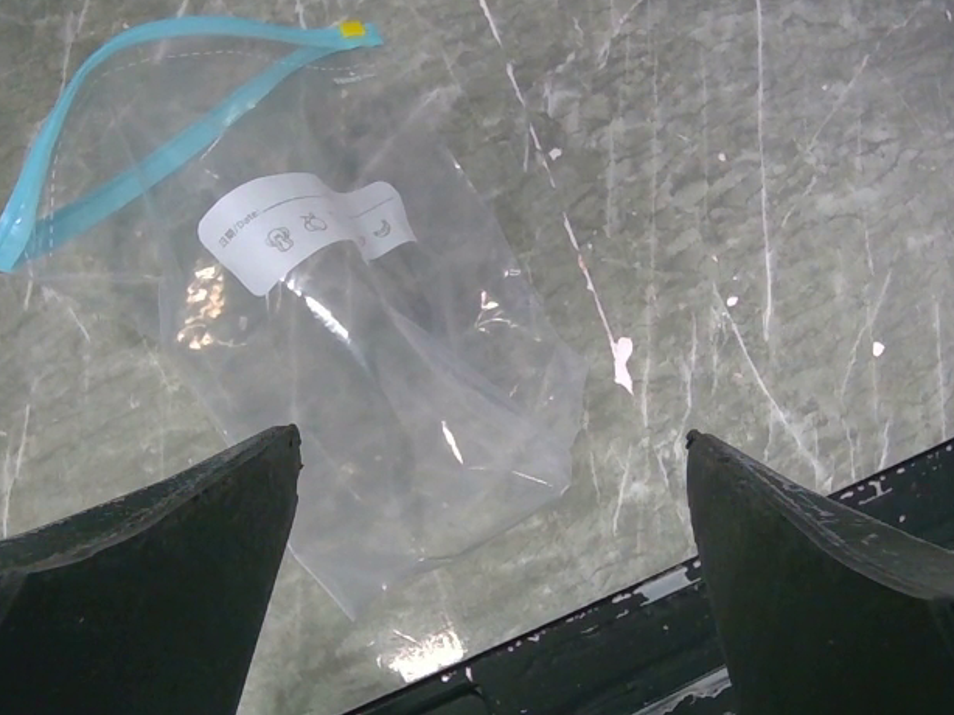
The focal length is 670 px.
Would the zipper at (10, 243) be right of centre in a horizontally flipped copy of this image?
Answer:
yes
If the bag at (247, 210) were pushed to the left in the image, would it end up nearer the photo's centre?
Answer:
no
